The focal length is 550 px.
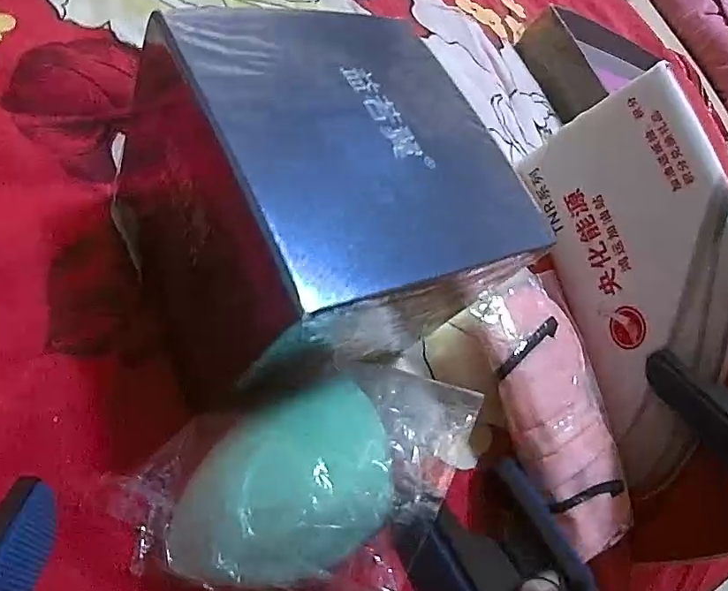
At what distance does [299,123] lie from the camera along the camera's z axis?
0.097 meters

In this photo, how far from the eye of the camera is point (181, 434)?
0.113 m

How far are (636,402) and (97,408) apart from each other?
0.609ft

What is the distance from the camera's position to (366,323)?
102 millimetres

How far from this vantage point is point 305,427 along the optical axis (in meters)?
0.106

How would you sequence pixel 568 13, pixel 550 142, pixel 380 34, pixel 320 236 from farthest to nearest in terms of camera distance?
pixel 568 13 > pixel 550 142 > pixel 380 34 > pixel 320 236

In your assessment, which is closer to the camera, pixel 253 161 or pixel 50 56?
pixel 253 161

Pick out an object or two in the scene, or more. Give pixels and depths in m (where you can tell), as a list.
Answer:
- dark blue box [322,182]: 0.093 m
- clear plastic bag [286,491]
- smaller open dark box [587,67]: 0.266 m
- white-and-red box [648,217]: 0.178 m

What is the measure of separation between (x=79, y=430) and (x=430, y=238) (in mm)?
87

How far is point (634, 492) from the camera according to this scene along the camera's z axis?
0.190 metres

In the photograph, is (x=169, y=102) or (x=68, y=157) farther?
(x=68, y=157)

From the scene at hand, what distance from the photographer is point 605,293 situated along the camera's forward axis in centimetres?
19.7

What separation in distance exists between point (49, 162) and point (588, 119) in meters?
0.187

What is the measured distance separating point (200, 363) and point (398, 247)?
5.1 cm

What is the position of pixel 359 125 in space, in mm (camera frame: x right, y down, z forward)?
(0, -34, 105)

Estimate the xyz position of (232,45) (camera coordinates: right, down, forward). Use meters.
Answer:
(-0.024, -0.051, 0.100)

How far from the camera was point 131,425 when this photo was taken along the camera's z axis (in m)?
0.116

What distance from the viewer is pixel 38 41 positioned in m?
0.136
